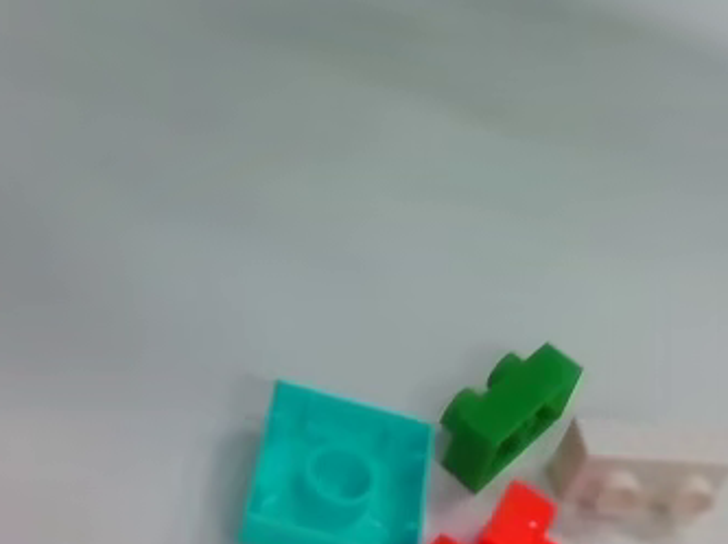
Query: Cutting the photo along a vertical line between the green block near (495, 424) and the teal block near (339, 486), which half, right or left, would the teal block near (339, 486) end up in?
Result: left
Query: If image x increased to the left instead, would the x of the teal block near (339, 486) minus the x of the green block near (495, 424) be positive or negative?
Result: positive
